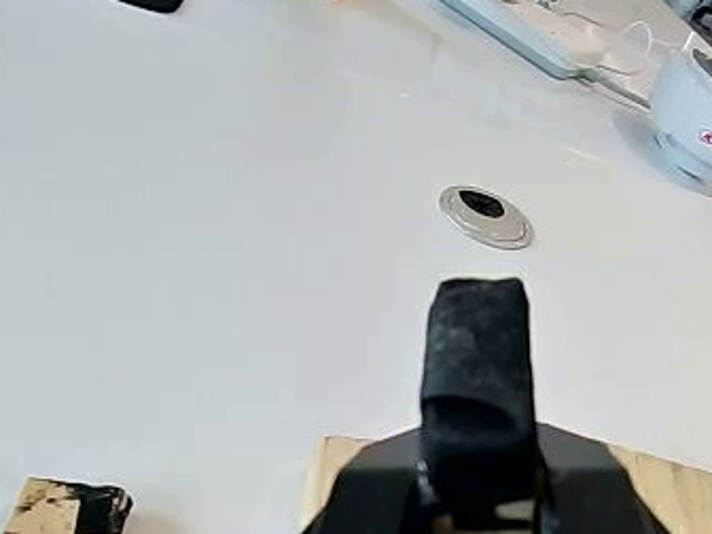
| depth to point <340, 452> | 7.7 inches |
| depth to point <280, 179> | 14.0 inches |
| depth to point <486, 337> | 3.0 inches |
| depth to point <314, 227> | 13.0 inches |
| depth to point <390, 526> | 2.7 inches |
